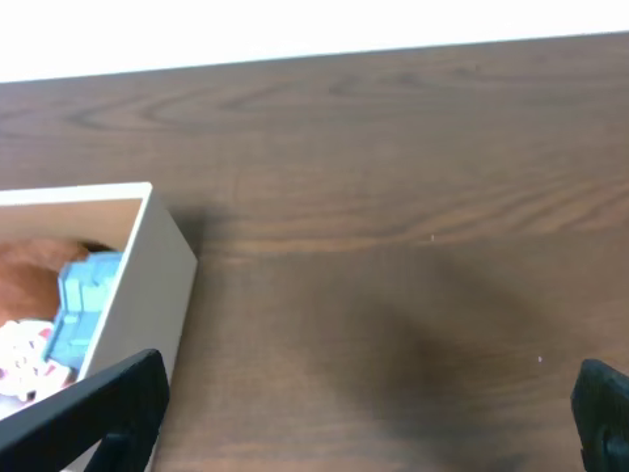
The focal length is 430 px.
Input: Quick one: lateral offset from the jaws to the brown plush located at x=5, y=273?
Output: Left by 9.5 inches.
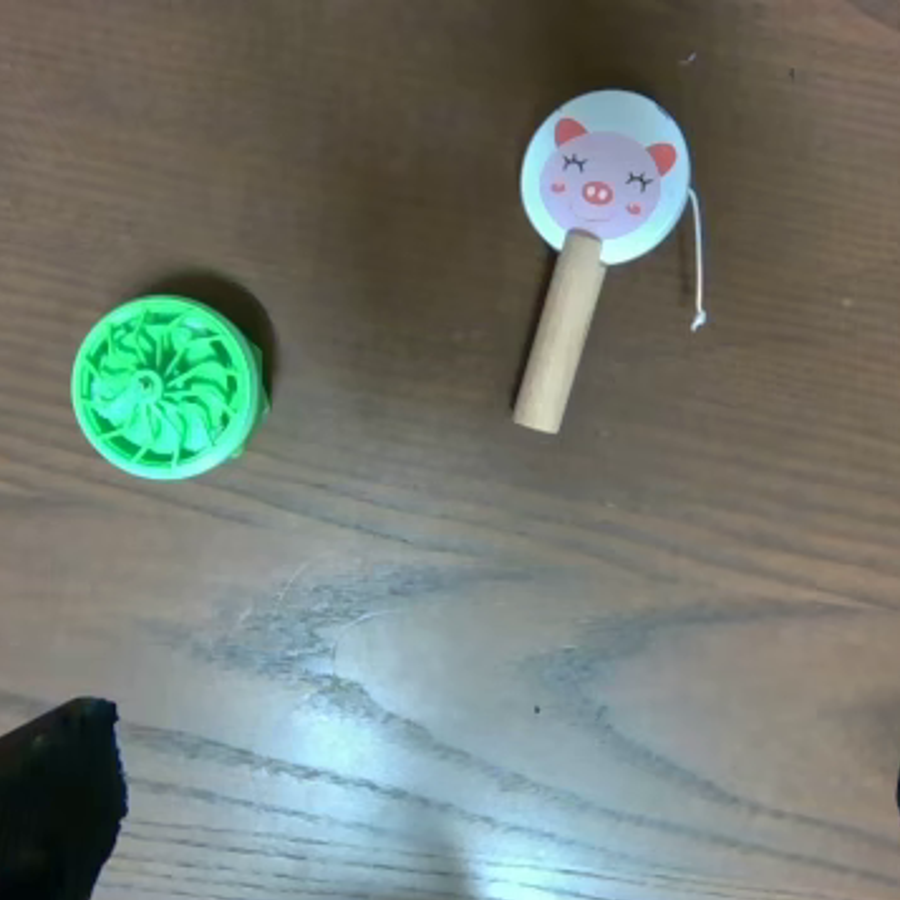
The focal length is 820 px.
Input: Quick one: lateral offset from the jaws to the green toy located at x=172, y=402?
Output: Left by 3.6 inches.
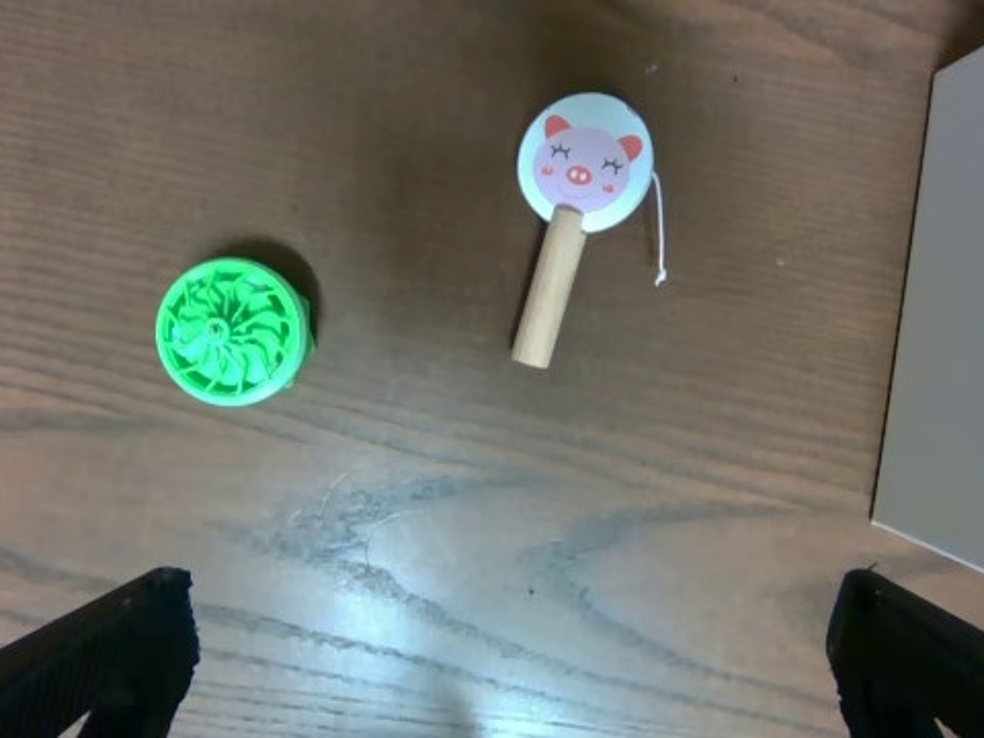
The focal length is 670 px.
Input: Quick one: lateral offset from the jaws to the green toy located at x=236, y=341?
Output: Left by 3.6 inches.
